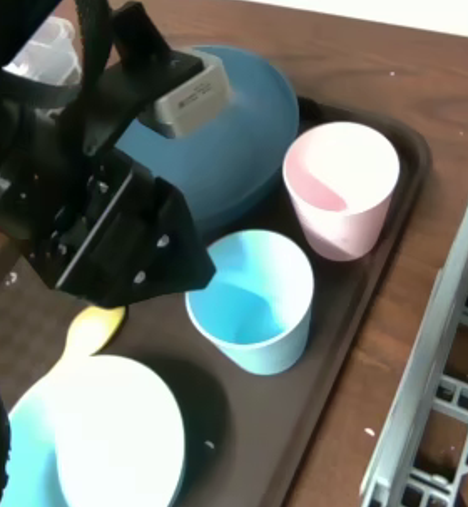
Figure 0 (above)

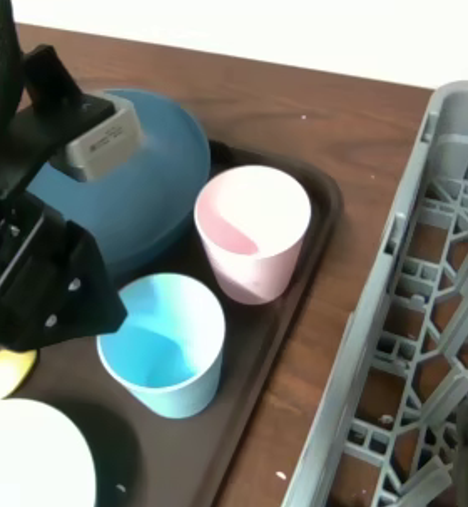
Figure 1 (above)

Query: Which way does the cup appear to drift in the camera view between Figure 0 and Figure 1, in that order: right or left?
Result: left
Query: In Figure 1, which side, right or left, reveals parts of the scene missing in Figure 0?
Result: right
